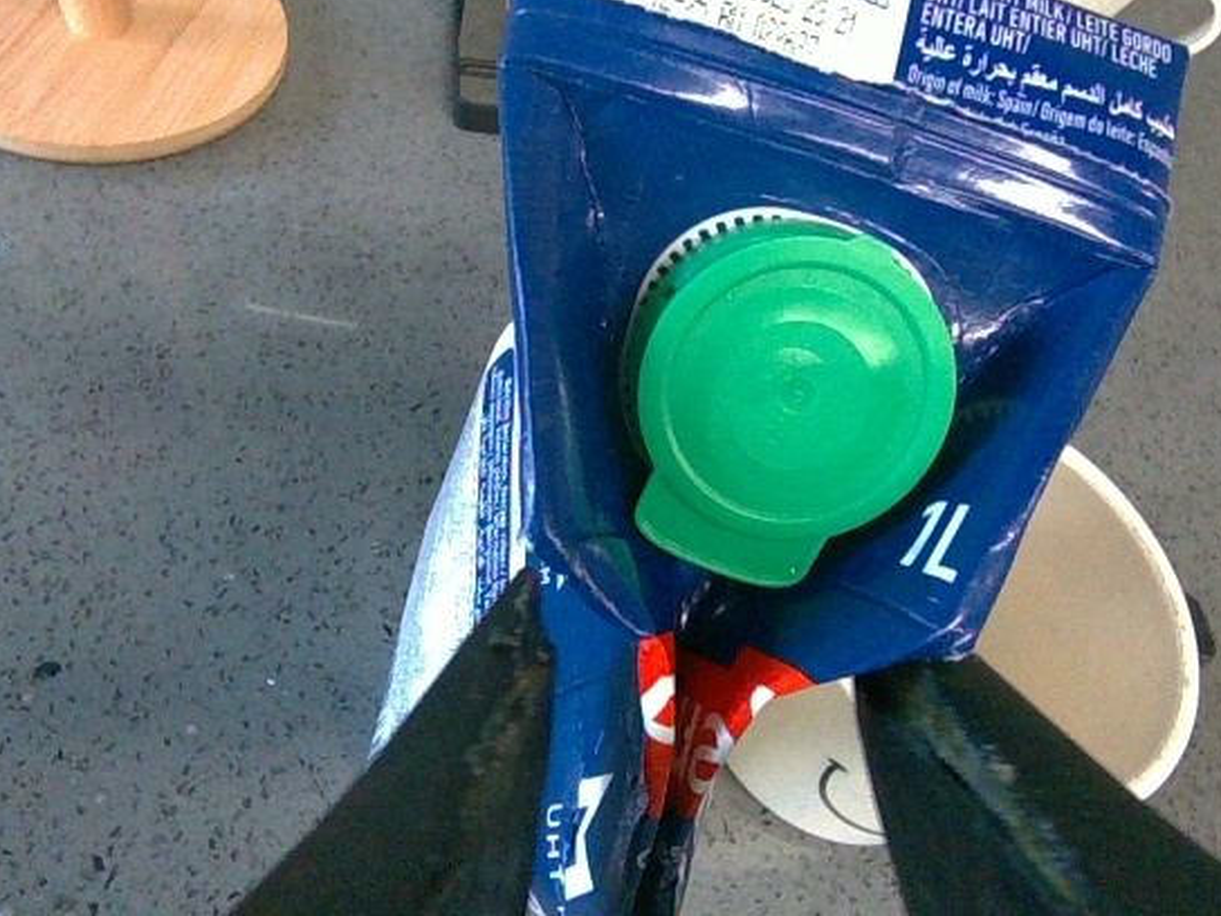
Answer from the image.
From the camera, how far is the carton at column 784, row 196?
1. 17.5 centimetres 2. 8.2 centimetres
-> 2
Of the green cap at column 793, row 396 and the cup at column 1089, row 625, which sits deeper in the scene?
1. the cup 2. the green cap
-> 1
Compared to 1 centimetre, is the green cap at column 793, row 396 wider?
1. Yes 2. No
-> 1
